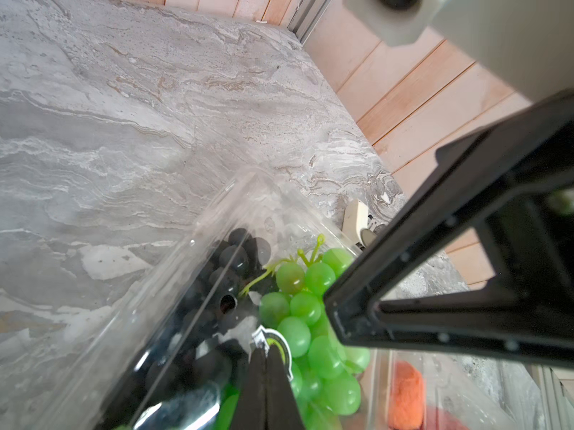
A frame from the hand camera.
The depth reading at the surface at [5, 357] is 0.094 meters.
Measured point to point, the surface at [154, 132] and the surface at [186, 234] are 0.083 meters apart.
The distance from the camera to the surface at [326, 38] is 0.468 meters.
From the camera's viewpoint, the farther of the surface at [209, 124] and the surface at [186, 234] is the surface at [209, 124].
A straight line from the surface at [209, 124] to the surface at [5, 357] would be 0.195 meters long.
